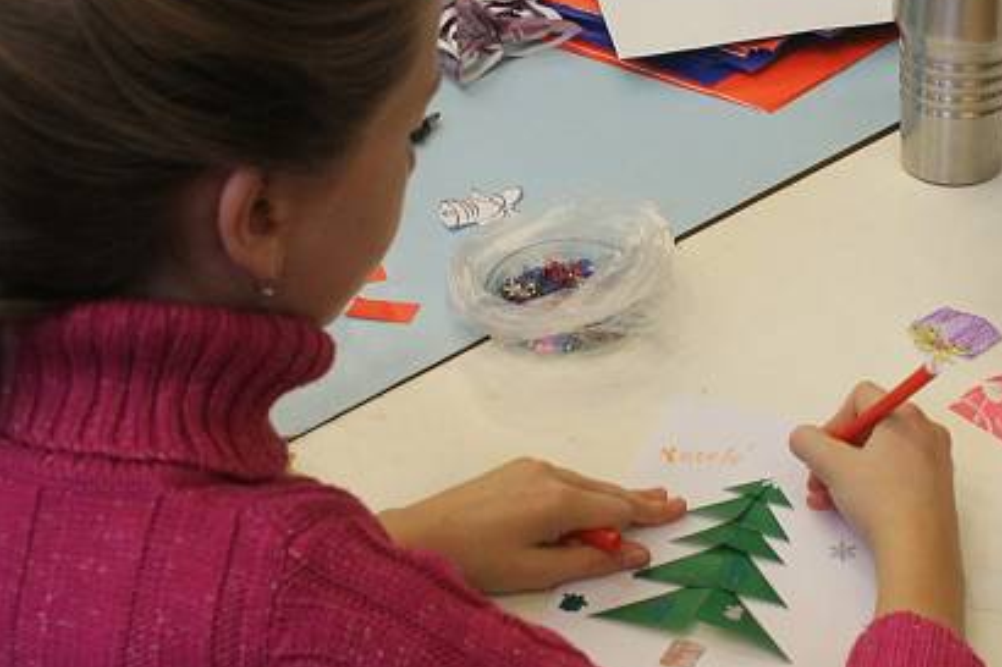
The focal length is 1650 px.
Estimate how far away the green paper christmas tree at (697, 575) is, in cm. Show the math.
Endpoints: (603, 608), (786, 607)
Physical size ≈ 10.0 cm
Size in the image = √((786 - 603)² + (608 - 607)²) = 183 px
Depth = focal length × physical size / size in the image = 1650 × 10.0 / 183 = 90.2 cm
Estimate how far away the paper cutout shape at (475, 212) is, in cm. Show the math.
Endpoints: (438, 219), (525, 195)
Physical size ≈ 6.6 cm
Size in the image = √((525 - 438)² + (219 - 195)²) = 90 px
Depth = focal length × physical size / size in the image = 1650 × 6.6 / 90 = 121.0 cm
